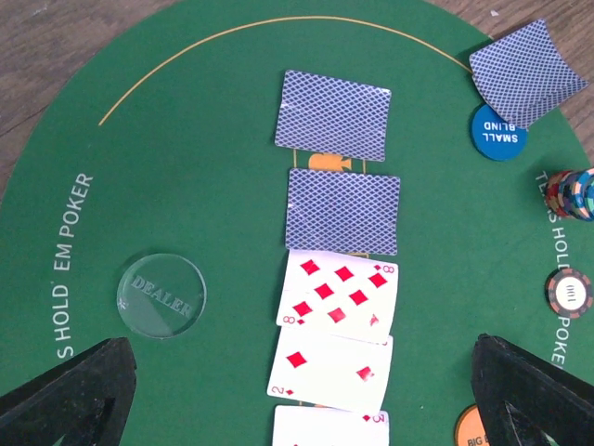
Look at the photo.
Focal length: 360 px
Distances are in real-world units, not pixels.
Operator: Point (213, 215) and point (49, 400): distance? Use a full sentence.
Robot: The distance of point (213, 215) from point (49, 400) is about 21.2cm.
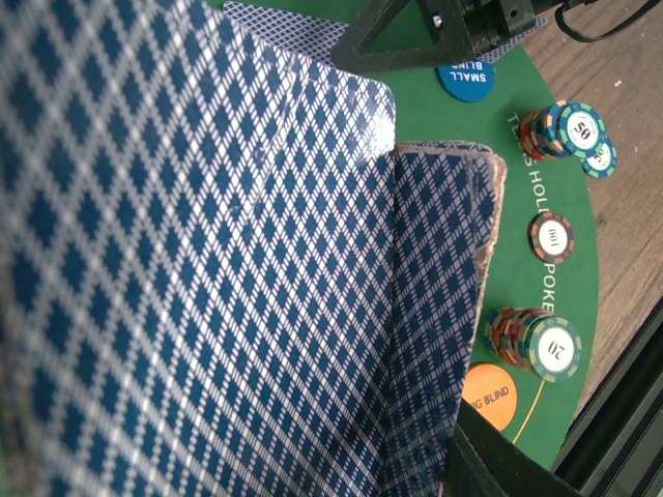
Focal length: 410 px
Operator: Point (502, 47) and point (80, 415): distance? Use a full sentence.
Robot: The distance of point (502, 47) from point (80, 415) is about 34.9cm.
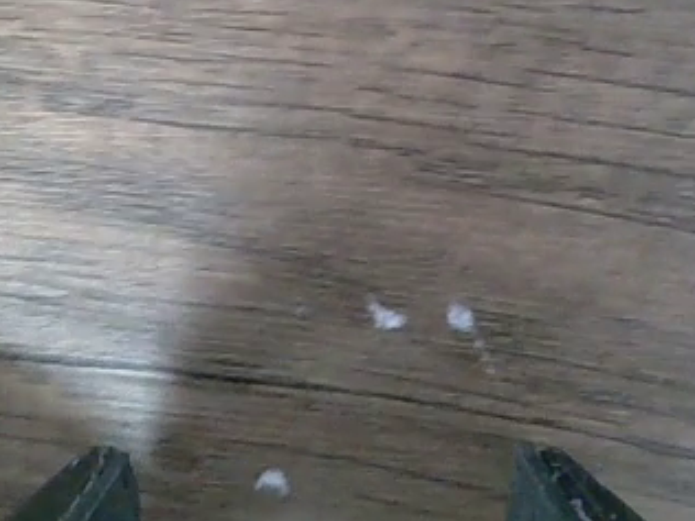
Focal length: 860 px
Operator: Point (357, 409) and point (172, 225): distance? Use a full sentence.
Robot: The distance of point (357, 409) from point (172, 225) is about 3.1cm.
